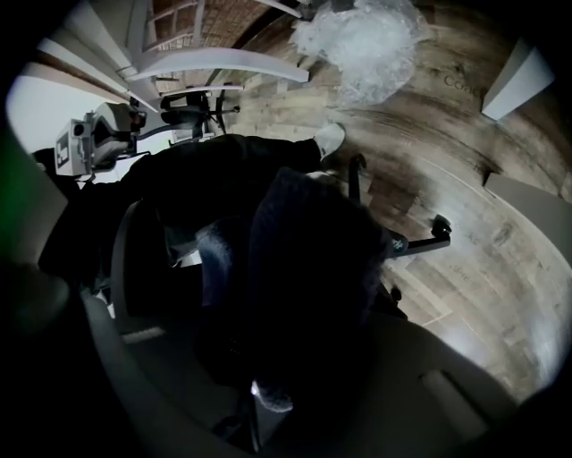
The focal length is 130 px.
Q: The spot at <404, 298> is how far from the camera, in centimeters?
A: 52
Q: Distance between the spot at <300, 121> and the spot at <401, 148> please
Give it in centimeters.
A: 52
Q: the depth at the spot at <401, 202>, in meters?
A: 0.40
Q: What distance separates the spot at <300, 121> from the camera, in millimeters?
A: 609
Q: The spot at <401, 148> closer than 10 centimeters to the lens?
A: No
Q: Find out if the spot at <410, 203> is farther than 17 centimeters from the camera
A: Yes
